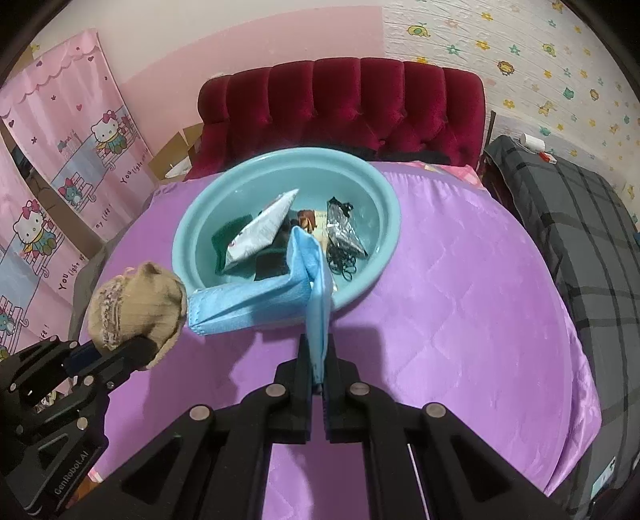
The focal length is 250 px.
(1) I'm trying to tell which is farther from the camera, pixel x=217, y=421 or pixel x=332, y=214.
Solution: pixel x=332, y=214
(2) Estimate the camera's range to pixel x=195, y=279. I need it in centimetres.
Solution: 25.1 centimeters
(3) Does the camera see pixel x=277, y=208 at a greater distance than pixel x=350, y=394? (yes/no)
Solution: yes
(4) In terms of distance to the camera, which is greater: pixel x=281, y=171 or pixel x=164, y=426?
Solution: pixel x=281, y=171
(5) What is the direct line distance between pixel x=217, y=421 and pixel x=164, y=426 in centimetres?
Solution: 28.3 centimeters
